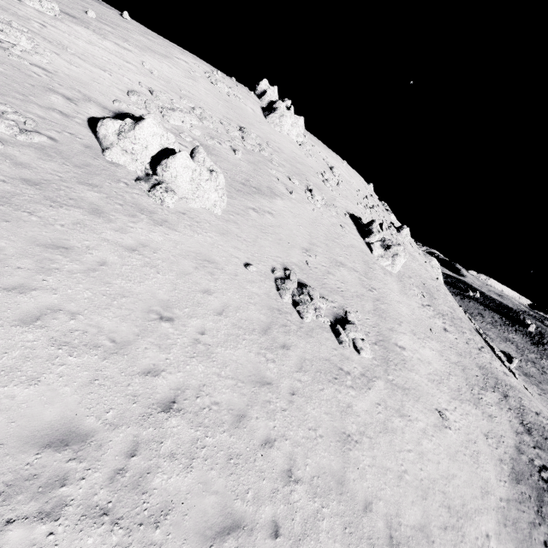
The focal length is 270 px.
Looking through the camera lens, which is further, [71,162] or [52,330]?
[71,162]

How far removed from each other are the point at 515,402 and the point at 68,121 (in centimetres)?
3842

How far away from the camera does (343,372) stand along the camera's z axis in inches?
527

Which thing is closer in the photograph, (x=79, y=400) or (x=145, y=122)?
(x=79, y=400)

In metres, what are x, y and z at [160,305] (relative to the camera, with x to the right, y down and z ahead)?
(-4.01, 1.11, 9.70)

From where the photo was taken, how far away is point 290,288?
15.3 metres

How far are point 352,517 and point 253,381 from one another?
5.07 m

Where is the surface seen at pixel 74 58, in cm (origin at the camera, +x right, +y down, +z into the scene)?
(-1349, -1453, 1848)

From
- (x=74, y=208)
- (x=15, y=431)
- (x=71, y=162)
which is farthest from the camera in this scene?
(x=71, y=162)

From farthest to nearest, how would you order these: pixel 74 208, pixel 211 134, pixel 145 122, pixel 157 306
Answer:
pixel 211 134
pixel 145 122
pixel 74 208
pixel 157 306

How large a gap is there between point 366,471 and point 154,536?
761 centimetres

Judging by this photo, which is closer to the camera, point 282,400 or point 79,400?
point 79,400

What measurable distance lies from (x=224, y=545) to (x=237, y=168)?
72.1 feet

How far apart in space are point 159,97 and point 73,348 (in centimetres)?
2171

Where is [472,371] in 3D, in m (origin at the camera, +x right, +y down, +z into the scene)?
(17.84, 8.75, 24.66)

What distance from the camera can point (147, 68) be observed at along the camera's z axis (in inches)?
961

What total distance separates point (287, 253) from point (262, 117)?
25.8 m

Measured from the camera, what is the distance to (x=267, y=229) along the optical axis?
1878cm

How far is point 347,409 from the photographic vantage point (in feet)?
38.7

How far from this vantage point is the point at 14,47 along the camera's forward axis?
1527 centimetres

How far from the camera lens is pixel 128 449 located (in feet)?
20.9

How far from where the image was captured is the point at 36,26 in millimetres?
18406

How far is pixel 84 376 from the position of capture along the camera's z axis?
690 centimetres
